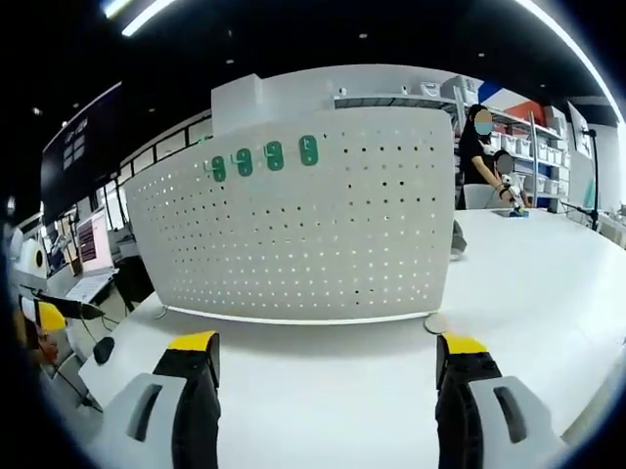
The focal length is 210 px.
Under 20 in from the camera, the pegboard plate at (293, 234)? Yes.
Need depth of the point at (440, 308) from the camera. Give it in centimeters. About 36.9 cm.
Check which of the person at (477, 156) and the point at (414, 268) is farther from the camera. The person at (477, 156).
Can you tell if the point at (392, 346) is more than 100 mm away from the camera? Yes.
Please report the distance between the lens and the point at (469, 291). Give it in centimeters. About 39.5 cm.
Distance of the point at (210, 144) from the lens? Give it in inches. About 11.1 in.
